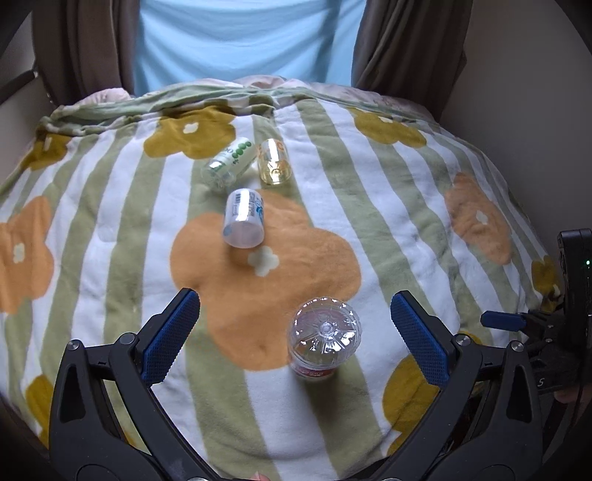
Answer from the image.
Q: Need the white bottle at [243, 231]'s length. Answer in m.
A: It measures roughly 0.09 m.
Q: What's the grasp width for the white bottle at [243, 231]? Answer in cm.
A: Best guess: 6 cm.
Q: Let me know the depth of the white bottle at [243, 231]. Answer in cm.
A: Somewhere near 31 cm.
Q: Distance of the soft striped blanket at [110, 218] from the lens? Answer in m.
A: Looks like 0.32 m.
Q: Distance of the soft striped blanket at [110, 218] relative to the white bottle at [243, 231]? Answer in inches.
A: It's about 11 in.
